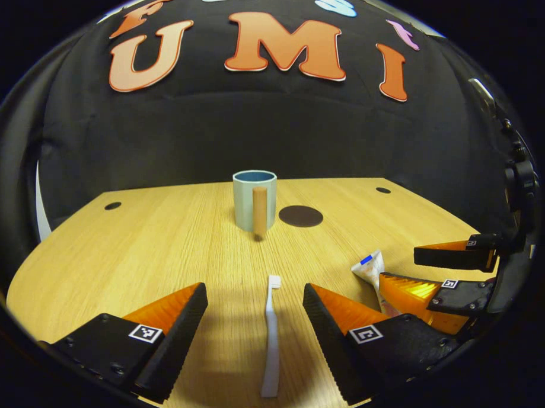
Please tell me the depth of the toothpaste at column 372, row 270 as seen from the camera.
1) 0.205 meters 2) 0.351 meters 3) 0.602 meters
1

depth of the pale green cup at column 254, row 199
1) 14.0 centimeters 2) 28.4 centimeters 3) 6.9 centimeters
2

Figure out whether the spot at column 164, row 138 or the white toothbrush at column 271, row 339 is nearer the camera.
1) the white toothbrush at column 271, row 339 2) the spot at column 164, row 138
1

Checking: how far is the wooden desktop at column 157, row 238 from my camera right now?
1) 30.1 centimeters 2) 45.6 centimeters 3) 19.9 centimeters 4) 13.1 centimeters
1

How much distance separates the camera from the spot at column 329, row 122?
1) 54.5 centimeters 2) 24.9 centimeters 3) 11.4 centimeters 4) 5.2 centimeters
1

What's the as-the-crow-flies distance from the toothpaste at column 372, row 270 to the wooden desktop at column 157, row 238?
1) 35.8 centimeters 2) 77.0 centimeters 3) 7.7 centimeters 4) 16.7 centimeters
1

